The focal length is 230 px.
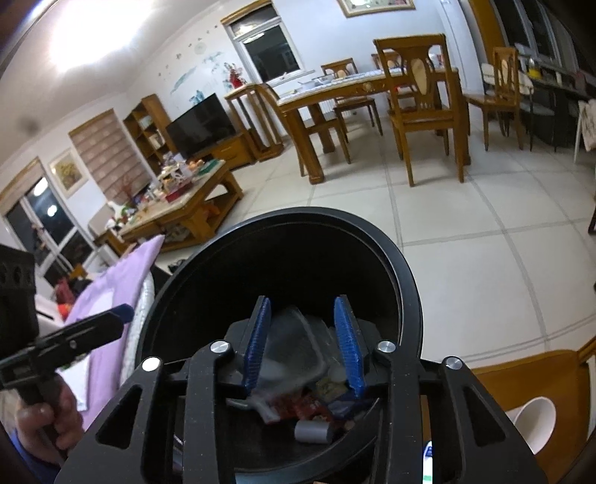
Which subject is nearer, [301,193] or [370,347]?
[370,347]

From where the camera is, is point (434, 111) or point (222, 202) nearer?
point (434, 111)

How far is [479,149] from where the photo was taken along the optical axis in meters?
1.501

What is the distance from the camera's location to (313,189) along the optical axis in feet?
6.262

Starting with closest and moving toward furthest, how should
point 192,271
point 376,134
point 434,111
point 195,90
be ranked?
point 192,271 < point 434,111 < point 376,134 < point 195,90

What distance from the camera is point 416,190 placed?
141.6 centimetres

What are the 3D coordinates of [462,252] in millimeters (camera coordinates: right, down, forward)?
(814, 16, 946)

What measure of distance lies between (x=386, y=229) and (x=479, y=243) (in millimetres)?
550

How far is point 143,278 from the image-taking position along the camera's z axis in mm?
307

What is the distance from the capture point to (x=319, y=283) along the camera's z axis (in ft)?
0.921

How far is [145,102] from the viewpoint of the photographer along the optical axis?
273.6cm

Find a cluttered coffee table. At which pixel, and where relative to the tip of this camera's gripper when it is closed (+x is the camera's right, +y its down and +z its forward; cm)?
[186, 201], offset (-88.7, -41.5, 150.8)

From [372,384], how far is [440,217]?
4.539 feet

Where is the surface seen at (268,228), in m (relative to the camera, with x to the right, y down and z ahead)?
(-0.037, -0.025, 0.273)

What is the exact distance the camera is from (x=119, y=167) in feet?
9.933

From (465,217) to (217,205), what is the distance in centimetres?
210.0

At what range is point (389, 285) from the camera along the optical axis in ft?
0.605

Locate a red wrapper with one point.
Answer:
[298,404]

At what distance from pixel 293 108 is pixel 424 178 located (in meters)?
1.095
